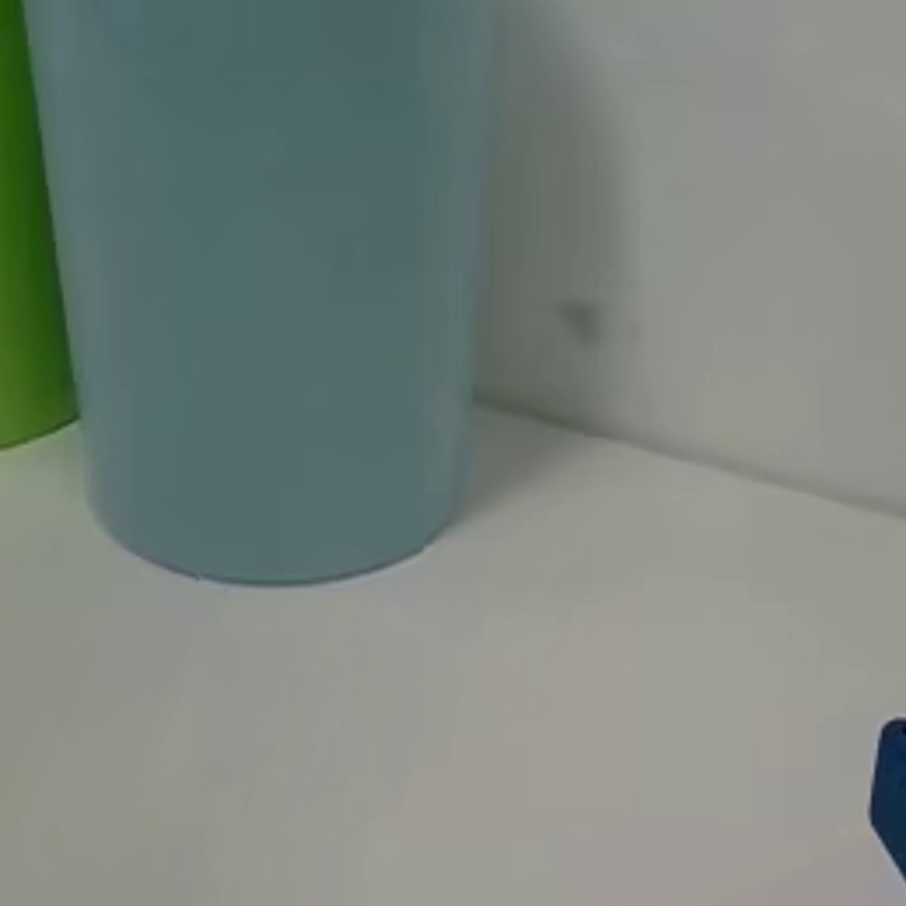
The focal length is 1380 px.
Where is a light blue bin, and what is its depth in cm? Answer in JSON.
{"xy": [264, 155], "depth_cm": 41.1}
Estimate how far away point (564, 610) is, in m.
0.47
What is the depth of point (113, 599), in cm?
48.1
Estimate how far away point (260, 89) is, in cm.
39.7
